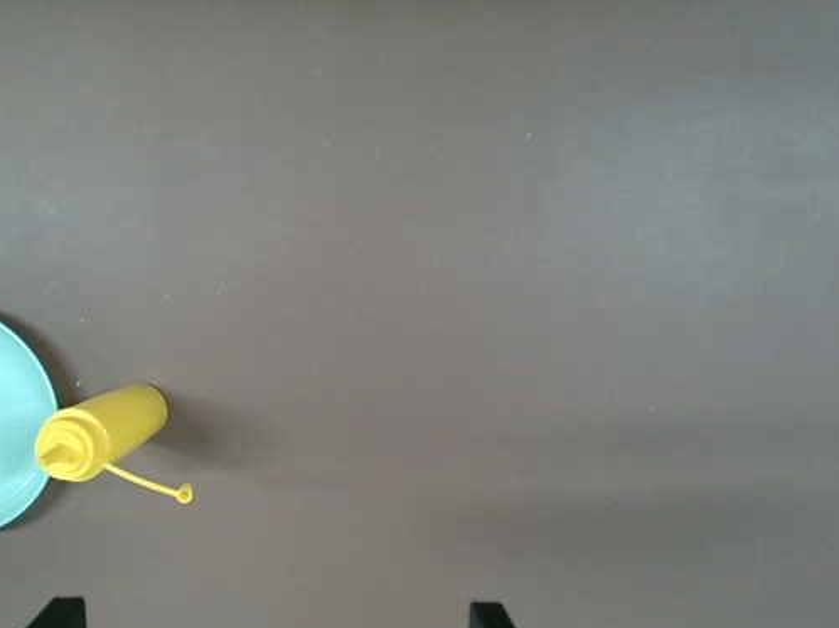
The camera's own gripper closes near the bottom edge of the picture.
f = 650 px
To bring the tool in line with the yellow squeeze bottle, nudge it left.
